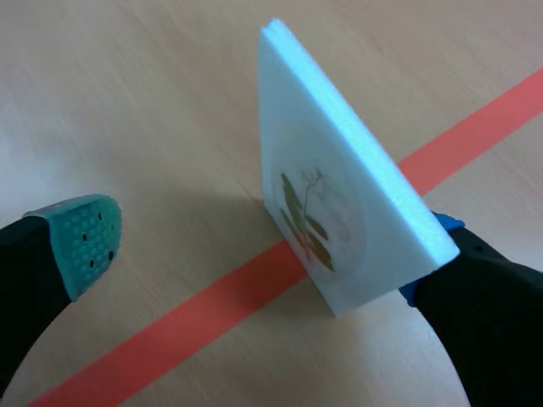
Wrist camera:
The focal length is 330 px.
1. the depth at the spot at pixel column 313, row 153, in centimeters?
Roughly 7.5 centimetres
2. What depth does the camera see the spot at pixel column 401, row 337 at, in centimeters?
Roughly 14.6 centimetres
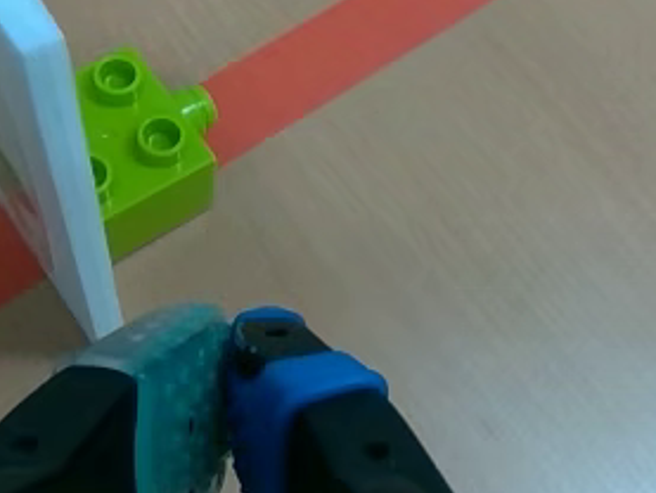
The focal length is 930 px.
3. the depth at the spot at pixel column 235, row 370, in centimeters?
Roughly 11.8 centimetres
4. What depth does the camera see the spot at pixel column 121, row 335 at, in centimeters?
Roughly 11.6 centimetres
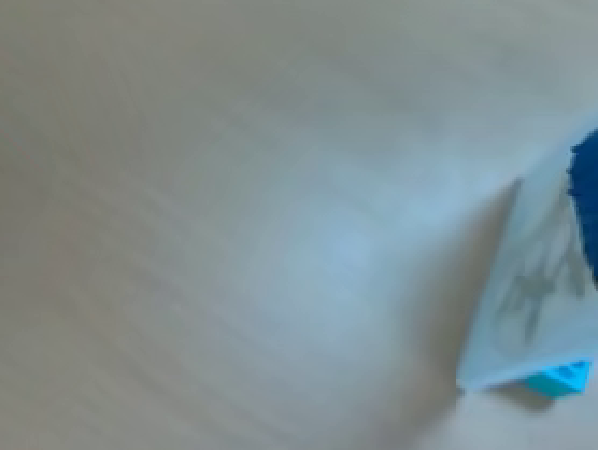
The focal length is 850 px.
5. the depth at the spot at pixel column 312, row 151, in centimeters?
Roughly 32.3 centimetres
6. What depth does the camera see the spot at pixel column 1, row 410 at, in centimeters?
Roughly 27.8 centimetres
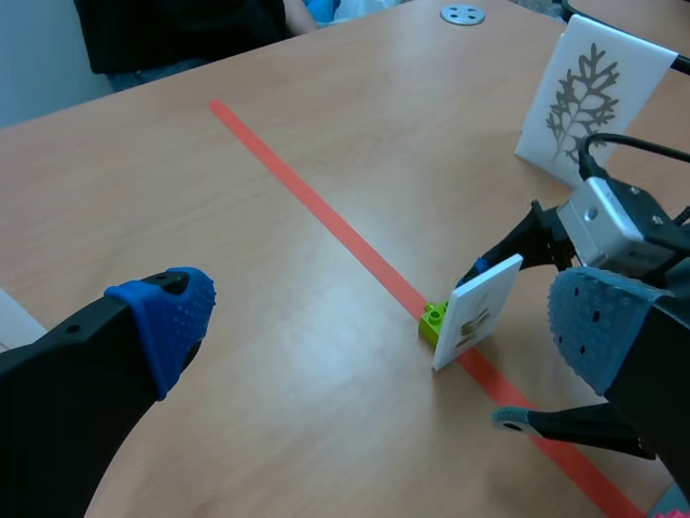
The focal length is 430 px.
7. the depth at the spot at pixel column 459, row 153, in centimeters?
Roughly 48.1 centimetres
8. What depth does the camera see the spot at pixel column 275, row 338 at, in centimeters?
Roughly 34.1 centimetres
